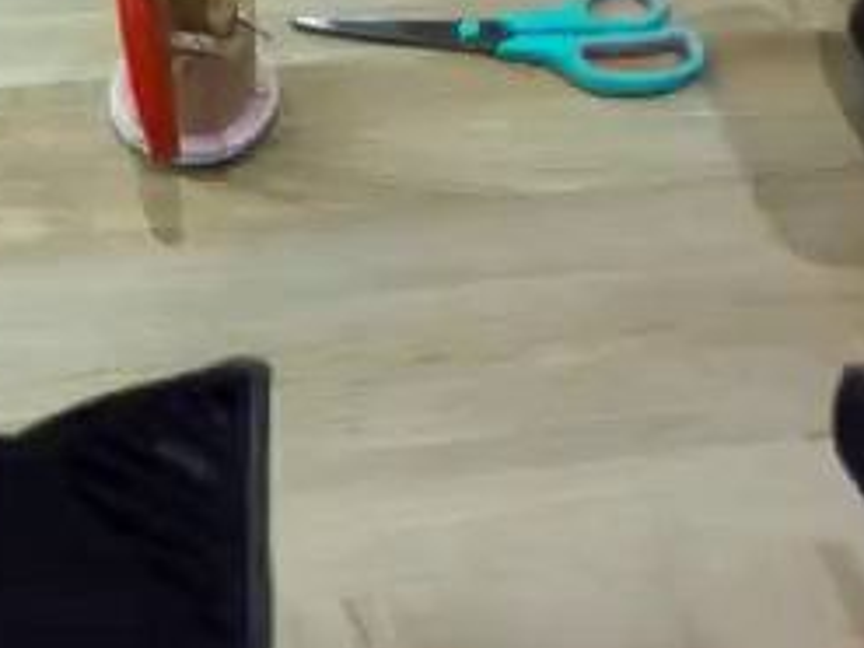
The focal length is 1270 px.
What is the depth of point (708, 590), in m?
0.50
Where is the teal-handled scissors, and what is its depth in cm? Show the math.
Location: (575, 40)
Edges: (362, 38), (701, 38)
Size in the image = 701 - 362 = 339 px
True size ≈ 17.2 cm
Depth = focal length * true size / size in the image = 1270 * 17.2 / 339 = 64.4 cm
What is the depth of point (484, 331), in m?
0.56
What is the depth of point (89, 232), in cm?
58.3
